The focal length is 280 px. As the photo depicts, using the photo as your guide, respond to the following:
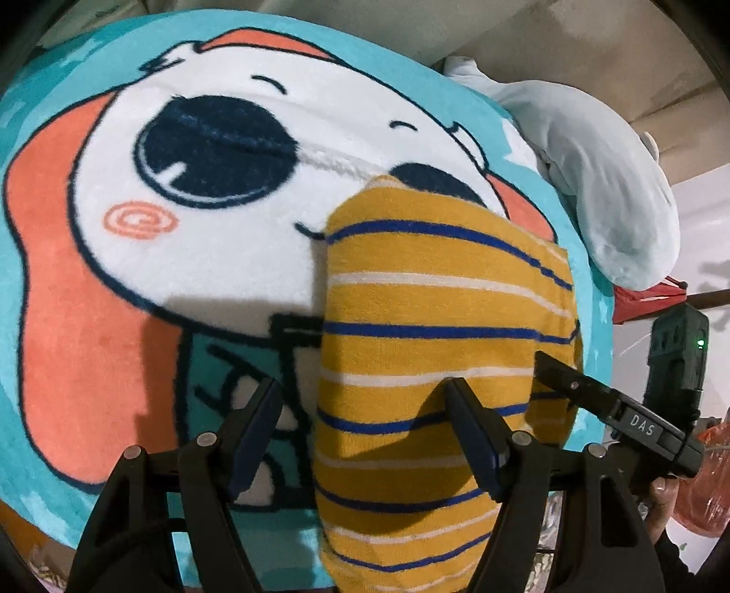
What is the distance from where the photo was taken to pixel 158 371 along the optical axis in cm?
11.0

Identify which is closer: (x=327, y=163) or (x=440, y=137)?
(x=327, y=163)

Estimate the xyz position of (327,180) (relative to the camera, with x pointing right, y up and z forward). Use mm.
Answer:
(-22, 77, 158)

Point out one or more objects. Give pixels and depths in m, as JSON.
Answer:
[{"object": "cartoon blanket", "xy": [137, 319], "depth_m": 0.107}, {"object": "striped garment", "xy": [438, 365], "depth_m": 0.110}]

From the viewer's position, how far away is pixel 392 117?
7.51 inches

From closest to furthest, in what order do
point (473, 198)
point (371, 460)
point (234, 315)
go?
point (371, 460)
point (234, 315)
point (473, 198)

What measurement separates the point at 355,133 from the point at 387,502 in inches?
8.66

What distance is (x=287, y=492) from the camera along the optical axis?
0.422ft

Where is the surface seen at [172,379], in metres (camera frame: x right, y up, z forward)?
(-0.095, -0.036, 0.113)

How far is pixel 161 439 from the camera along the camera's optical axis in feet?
0.343

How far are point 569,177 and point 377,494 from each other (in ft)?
1.248

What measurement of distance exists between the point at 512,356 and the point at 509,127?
1.022 feet

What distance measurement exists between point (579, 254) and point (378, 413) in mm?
346

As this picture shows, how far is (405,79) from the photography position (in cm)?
20.9

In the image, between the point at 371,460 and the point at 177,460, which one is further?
the point at 371,460

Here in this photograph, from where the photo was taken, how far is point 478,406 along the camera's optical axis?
89 mm

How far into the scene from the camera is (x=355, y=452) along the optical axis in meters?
0.106

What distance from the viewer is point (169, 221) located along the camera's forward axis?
0.119 m
